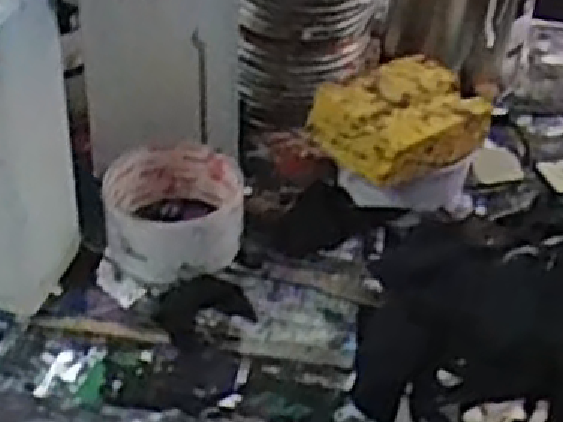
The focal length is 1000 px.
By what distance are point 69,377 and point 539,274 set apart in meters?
0.258

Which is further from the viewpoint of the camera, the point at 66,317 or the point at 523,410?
the point at 66,317

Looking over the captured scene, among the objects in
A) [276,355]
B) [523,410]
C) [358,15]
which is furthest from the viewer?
[358,15]

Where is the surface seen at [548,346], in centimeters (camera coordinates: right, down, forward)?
(13.0, 6.6, 49.3)

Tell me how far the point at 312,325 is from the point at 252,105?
18.9 centimetres

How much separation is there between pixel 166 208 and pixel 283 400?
0.154m

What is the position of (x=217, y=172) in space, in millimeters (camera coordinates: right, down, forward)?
(-39, -24, 621)

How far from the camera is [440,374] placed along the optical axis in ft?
1.591

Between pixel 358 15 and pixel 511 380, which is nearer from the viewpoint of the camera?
pixel 511 380

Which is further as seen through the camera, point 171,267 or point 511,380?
point 171,267

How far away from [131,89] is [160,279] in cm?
12.1

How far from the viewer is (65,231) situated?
564mm

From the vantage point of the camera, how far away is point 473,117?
0.602m

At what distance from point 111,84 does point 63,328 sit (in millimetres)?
151

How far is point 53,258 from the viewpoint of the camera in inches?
22.01

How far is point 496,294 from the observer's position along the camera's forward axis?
1.628 ft

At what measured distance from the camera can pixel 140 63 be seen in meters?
0.602

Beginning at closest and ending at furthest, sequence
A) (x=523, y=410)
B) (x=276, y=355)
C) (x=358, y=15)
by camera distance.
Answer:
1. (x=523, y=410)
2. (x=276, y=355)
3. (x=358, y=15)

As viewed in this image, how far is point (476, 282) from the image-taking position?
49.4 cm

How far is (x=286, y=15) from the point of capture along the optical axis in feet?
2.117

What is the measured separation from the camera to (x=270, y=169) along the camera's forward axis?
0.669 meters

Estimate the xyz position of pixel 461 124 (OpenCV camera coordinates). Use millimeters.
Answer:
(108, -52, 597)

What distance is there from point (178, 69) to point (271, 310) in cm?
15.5
